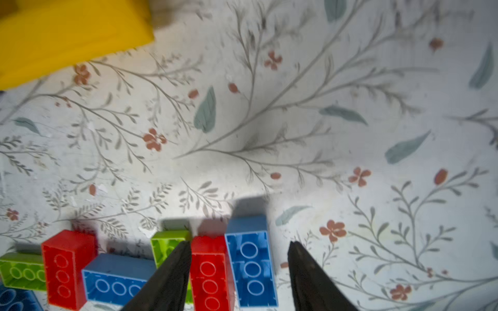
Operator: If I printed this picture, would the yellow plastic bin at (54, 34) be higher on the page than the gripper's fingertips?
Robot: Yes.
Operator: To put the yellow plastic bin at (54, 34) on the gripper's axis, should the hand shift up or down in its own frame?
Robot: It's up in the gripper's frame.
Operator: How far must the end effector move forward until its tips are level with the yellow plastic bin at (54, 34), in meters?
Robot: Roughly 0.054m.
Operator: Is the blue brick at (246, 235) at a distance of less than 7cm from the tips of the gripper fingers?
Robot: yes
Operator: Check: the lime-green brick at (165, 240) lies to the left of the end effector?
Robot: yes
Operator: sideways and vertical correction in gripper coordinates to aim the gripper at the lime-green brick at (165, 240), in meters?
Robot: Move 0.069m left and 0.047m down.
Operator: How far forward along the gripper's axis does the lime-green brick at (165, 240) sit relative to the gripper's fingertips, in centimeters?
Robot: 4.4cm more.
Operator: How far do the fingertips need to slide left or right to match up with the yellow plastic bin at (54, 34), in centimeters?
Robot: Something like 10.8cm left.
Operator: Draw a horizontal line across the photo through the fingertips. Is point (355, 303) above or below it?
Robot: In the photo, point (355, 303) is below the fingertips.
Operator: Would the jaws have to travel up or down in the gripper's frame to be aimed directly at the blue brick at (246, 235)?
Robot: Shift down.
